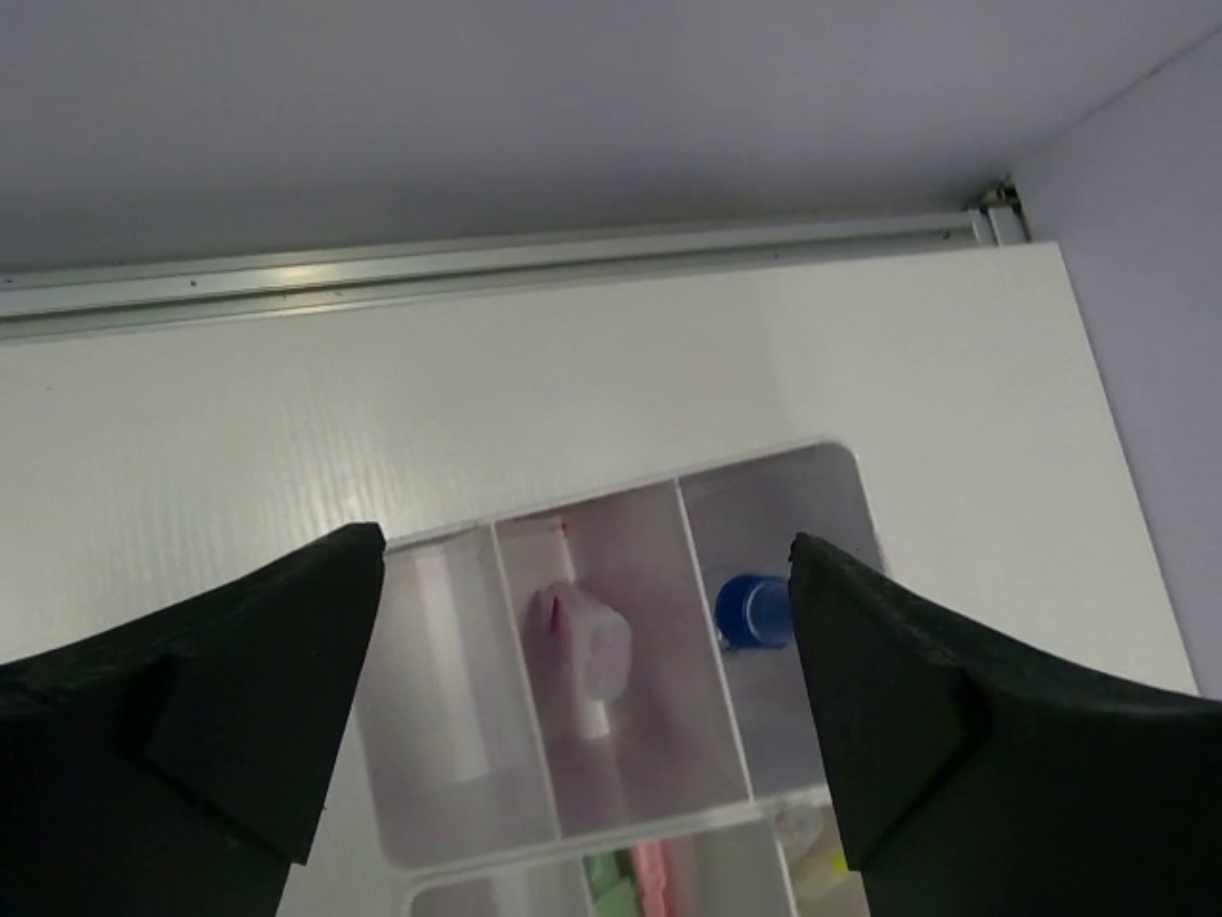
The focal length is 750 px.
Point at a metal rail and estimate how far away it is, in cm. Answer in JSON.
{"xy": [499, 258], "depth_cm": 35.5}
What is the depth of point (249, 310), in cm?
30.5
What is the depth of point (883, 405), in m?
0.395
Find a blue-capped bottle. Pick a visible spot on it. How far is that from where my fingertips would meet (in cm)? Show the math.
Where the fingertips would meet: at (580, 549), depth ≈ 14.9 cm
Blue-capped bottle: at (755, 612), depth ≈ 21.8 cm
Ahead = object depth - fingertip depth = 21.8 - 14.9 = 6.9 cm
Right of the fingertips ≈ 4.8 cm
Down from the fingertips ≈ 2.6 cm
Total distance = √(ahead² + right² + down²) = √(6.9² + 4.8² + 2.6²) = 8.8 cm
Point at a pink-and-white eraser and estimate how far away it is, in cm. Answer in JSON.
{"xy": [585, 650], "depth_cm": 26.3}
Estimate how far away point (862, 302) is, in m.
0.404
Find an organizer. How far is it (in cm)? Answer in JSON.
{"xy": [841, 478], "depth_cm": 21.5}
